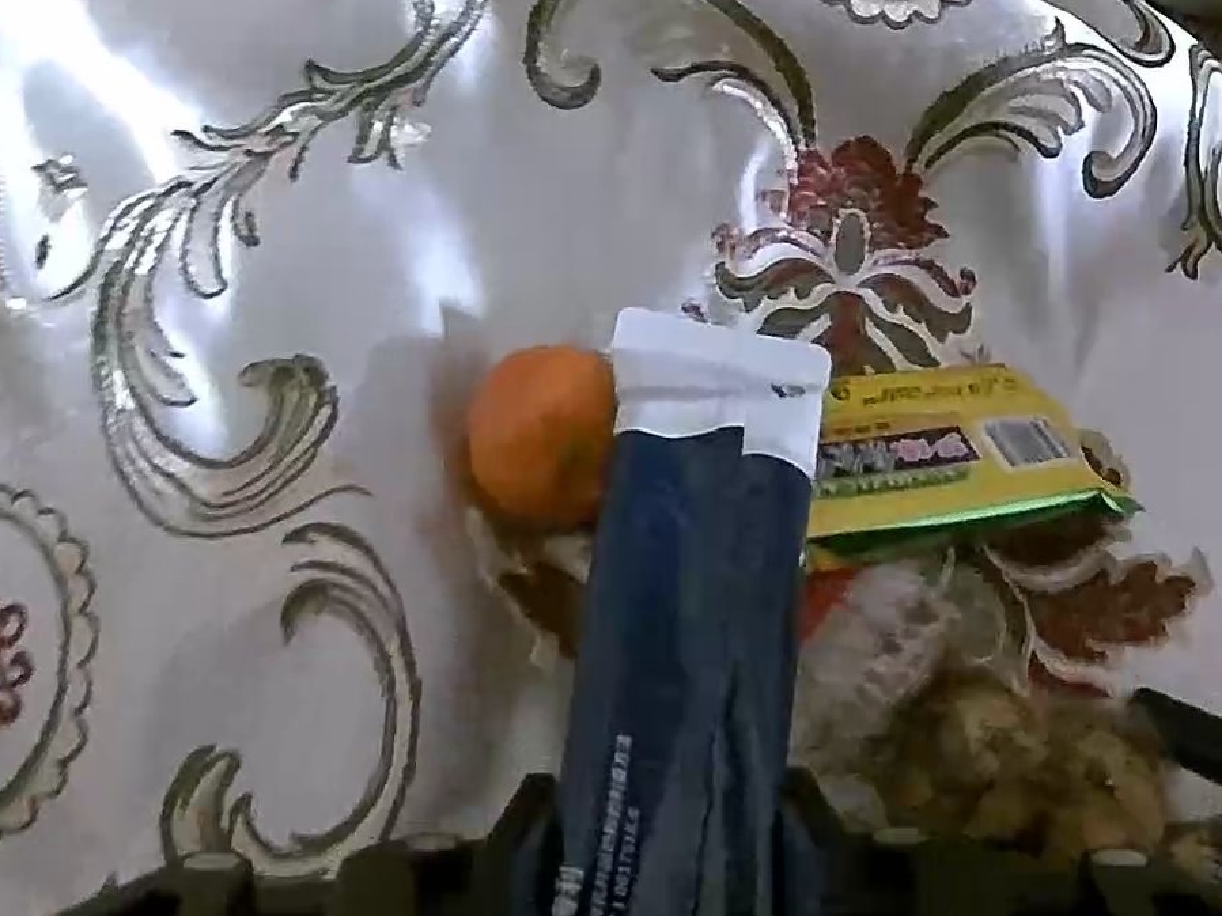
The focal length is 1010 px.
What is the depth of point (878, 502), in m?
0.209
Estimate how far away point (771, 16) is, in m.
0.207
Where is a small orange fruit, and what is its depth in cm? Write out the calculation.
Position in the image: (538, 416)
Edge pixels: (528, 524), (549, 346)
Span in the image = sqrt((549 - 528)^2 + (524 - 346)^2) = 179 px
Physical span: about 3.7 cm
Depth = focal length * physical span / span in the image = 1010 * 3.7 / 179 = 20.9 cm
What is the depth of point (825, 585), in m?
0.205
